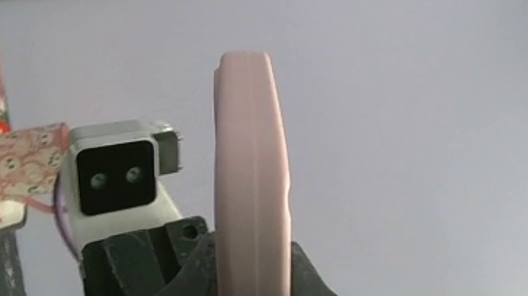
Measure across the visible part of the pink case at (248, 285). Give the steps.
Real size ≈ 1.2 cm
Edge pixels: (219, 286), (289, 285)
Size in pixels = √((289 − 219)² + (286 − 285)²) = 70 px
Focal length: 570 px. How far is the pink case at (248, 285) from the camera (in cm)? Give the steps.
Depth = focal length × real size ÷ size in pixels = 570 × 1.2 ÷ 70 = 9.8 cm
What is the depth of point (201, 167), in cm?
94.3
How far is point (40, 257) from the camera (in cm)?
88.0
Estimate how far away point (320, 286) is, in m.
0.106
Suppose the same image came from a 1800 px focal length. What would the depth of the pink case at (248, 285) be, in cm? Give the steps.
Depth = focal length × real size ÷ size in pixels = 1800 × 1.2 ÷ 70 = 30.9 cm
